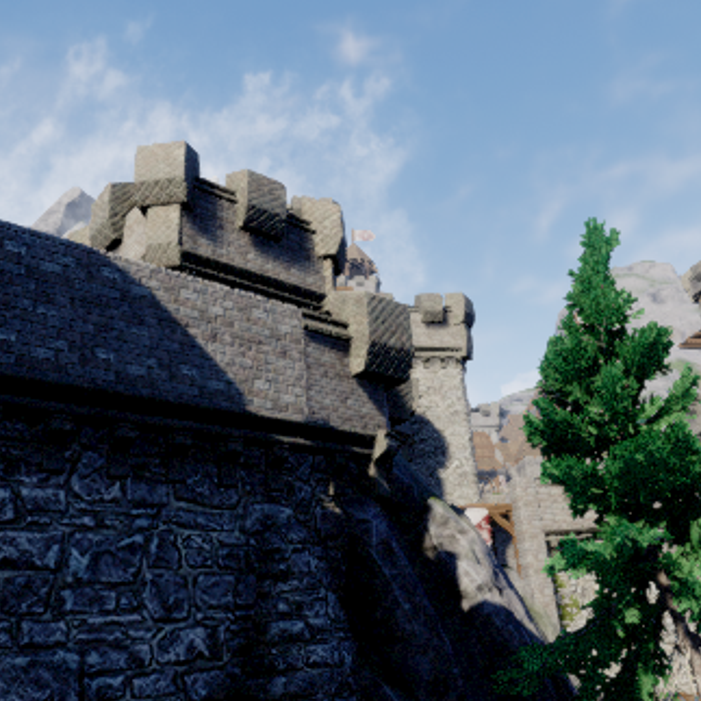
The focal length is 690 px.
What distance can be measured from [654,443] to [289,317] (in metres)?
7.38

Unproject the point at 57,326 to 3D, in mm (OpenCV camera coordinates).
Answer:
(-4566, -360, 11220)

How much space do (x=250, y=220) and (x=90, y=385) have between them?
32.5 feet

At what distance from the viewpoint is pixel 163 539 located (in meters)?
11.6

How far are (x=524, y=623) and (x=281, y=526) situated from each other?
569 centimetres

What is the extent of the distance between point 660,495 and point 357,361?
21.5ft

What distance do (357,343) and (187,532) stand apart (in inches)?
213

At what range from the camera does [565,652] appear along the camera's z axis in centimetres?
1087

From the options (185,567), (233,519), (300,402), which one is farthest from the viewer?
(300,402)

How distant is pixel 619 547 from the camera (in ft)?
36.3

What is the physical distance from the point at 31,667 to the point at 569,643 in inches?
319

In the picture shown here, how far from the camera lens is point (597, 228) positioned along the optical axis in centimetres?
1425

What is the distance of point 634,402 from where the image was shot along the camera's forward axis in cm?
1336

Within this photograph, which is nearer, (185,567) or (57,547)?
(57,547)

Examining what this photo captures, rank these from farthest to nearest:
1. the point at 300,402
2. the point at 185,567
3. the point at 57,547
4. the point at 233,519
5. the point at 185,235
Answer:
the point at 185,235 → the point at 300,402 → the point at 233,519 → the point at 185,567 → the point at 57,547

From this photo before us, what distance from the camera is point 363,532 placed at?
1386 centimetres

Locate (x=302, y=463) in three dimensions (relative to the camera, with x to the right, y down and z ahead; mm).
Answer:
(-915, 2276, 13935)

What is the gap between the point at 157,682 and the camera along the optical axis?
10684 mm

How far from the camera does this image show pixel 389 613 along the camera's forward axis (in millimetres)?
13033

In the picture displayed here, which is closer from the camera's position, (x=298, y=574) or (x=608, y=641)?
(x=608, y=641)

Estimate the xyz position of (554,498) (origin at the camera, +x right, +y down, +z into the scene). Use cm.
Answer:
(963, 693, 3183)

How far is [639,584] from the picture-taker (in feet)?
40.4
